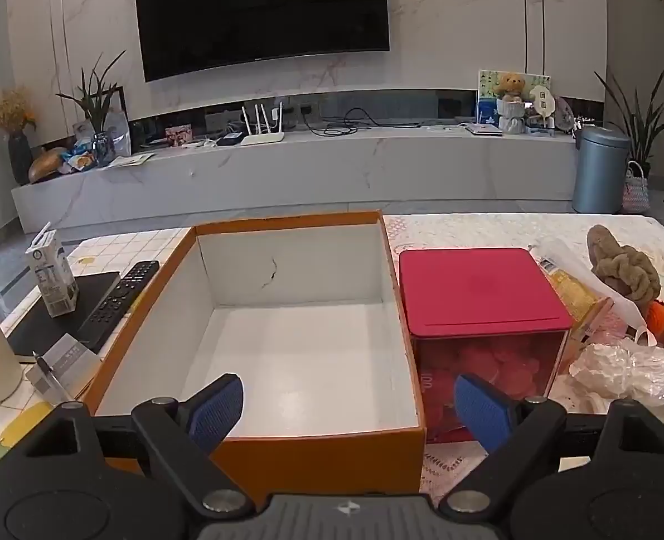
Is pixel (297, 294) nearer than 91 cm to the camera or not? yep
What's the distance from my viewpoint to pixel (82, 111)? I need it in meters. I'd say 1.957 m.
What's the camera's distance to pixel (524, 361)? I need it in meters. 0.273 m or so.
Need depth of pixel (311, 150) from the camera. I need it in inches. Depth: 70.6 in.
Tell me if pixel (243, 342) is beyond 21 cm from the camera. yep
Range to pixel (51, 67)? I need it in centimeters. Roughly 180.8 cm from the viewpoint.
